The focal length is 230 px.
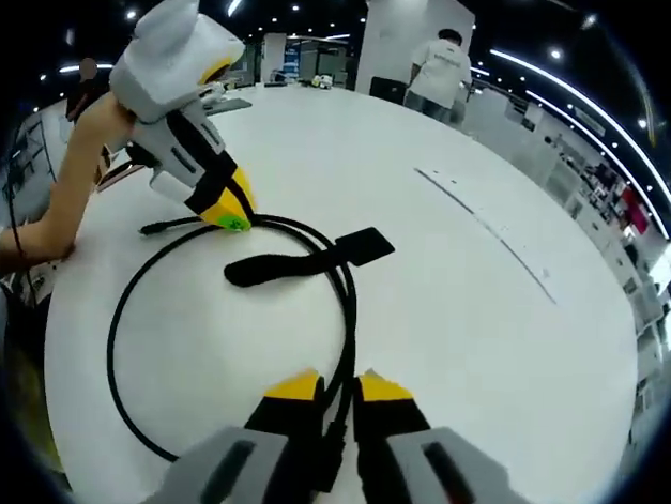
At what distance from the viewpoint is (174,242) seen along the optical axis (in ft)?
0.559

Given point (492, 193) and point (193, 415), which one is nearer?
point (193, 415)

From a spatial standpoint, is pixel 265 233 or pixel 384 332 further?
pixel 265 233

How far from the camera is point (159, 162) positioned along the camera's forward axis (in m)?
0.107

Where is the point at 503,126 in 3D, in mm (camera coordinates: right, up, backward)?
(1575, 1221, -1438)

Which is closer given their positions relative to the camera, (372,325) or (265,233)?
(372,325)

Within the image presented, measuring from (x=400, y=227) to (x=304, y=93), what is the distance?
996mm

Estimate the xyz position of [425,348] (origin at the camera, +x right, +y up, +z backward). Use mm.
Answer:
(62, -66, -136)

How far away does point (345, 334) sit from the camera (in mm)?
139

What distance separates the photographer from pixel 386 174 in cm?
30.1

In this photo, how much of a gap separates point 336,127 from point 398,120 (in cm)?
30.0

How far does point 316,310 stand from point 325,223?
92 mm

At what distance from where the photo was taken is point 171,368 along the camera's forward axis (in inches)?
4.02

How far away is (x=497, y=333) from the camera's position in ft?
0.479

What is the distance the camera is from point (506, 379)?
11.7cm

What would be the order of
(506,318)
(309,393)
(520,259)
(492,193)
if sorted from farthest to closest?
(492,193) → (520,259) → (506,318) → (309,393)

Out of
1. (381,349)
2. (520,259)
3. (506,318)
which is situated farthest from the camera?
(520,259)

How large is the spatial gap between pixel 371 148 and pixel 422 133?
29.0 cm

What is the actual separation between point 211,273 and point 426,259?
18.5 cm

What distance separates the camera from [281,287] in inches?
6.22

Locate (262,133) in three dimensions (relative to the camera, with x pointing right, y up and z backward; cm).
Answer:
(-14.4, 23.9, -38.8)

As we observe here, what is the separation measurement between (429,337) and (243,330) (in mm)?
128

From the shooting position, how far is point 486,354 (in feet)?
0.436
